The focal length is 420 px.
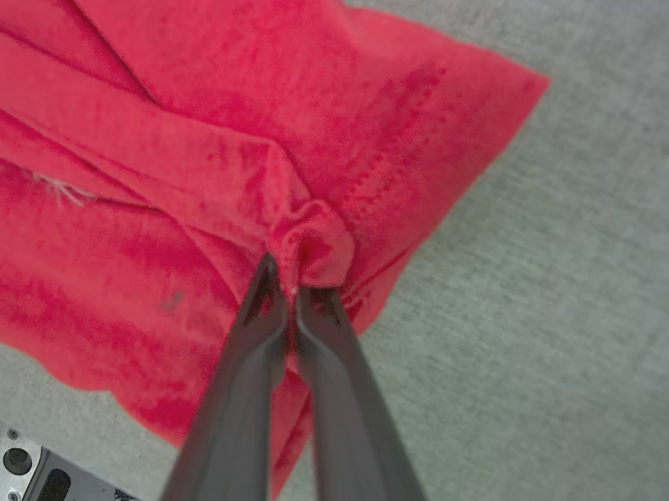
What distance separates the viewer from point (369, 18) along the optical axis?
9.4cm

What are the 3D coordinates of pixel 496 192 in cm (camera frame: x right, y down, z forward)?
(3.7, -1.4, 10.1)

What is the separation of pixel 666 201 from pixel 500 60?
49 mm

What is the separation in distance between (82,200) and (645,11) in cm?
14.6

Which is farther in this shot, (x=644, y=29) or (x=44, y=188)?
(x=44, y=188)

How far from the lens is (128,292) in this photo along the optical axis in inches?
4.53

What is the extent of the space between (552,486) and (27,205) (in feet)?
0.551

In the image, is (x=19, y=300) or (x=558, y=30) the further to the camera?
(x=19, y=300)

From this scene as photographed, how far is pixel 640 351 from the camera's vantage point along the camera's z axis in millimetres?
108

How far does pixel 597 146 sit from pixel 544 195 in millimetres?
15

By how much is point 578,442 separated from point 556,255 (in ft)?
0.166

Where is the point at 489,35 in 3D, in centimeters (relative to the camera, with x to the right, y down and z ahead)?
(3.3, -4.7, 9.2)

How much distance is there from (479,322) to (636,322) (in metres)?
0.036

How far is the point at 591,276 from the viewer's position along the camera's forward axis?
10.4cm

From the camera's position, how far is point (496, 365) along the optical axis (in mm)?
111

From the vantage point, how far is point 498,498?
0.119 metres

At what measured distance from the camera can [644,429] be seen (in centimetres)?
11.2

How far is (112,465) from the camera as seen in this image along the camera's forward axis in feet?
0.432

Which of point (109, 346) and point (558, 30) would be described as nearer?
point (558, 30)

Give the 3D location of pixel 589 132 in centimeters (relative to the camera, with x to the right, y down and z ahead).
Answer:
(5.6, -2.6, 9.6)

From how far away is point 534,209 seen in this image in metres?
0.101
